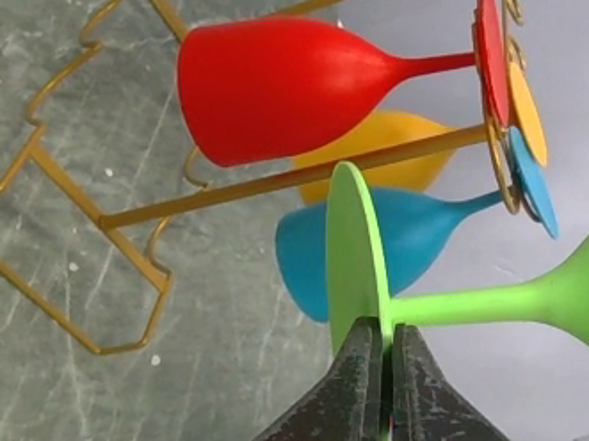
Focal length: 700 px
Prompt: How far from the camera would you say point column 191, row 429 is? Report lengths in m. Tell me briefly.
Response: 0.608 m, roughly.

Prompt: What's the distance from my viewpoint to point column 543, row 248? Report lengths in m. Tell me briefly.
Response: 0.910 m.

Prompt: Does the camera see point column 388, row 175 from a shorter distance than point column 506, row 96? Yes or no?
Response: no

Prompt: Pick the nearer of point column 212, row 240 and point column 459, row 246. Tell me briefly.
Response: Looks like point column 212, row 240.

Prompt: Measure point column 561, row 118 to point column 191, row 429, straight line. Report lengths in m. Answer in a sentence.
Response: I get 0.665 m.

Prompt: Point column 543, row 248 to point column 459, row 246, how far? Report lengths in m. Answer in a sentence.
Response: They're about 0.120 m apart.

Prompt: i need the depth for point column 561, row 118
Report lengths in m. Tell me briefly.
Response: 0.953 m.

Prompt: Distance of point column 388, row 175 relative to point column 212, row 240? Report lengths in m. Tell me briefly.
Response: Somewhere around 0.269 m.

